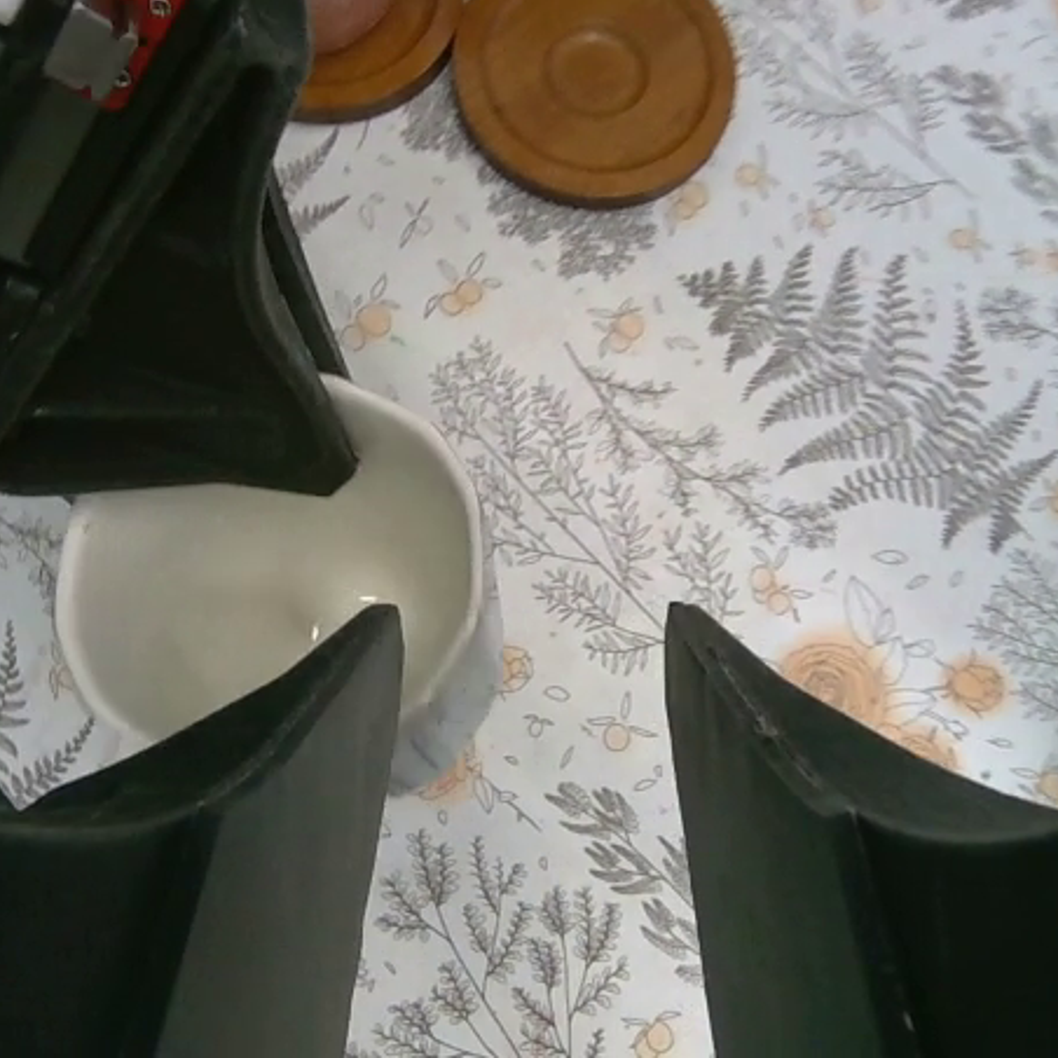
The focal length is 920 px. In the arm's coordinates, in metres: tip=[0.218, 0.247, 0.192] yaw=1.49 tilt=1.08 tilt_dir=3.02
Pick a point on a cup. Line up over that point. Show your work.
Cup: at (195, 588)
Going straight down, the gripper lands at: (501, 664)
Gap right in the picture ≈ -0.071 m
Gap up in the picture ≈ 0.011 m
Picture right, in the arm's axes = (cos(yaw), sin(yaw)) = (cos(1.49), sin(1.49)) = (0.081, 0.997)
Picture up, in the arm's axes = (-sin(yaw), cos(yaw)) = (-0.997, 0.081)
Move = gap right × picture right + gap up × picture up = -0.071 × (0.081, 0.997) + 0.011 × (-0.997, 0.081) = (-0.017, -0.070) m
Goal = tip + move = (0.218, 0.247) + (-0.017, -0.070) = (0.201, 0.177) m
Distance to move = √((-0.017)² + (-0.070)²) = 0.072 m
Lined up already (within 0.02 m)? 0.072 ≥ 0.02, so no
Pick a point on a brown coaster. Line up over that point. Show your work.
Brown coaster: at (591, 57)
Going straight down, the gripper lands at: (501, 664)
Gap right in the picture ≈ 0.031 m
Gap up in the picture ≈ 0.230 m
Picture right, in the arm's axes = (cos(yaw), sin(yaw)) = (cos(1.49), sin(1.49)) = (0.081, 0.997)
Picture up, in the arm's axes = (-sin(yaw), cos(yaw)) = (-0.997, 0.081)
Move = gap right × picture right + gap up × picture up = 0.031 × (0.081, 0.997) + 0.230 × (-0.997, 0.081) = (-0.227, 0.050) m
Goal = tip + move = (0.218, 0.247) + (-0.227, 0.050) = (-0.009, 0.297) m
Distance to move = √((-0.227)² + 0.050²) = 0.232 m
Lined up already (within 0.02 m)? 0.232 ≥ 0.02, so no
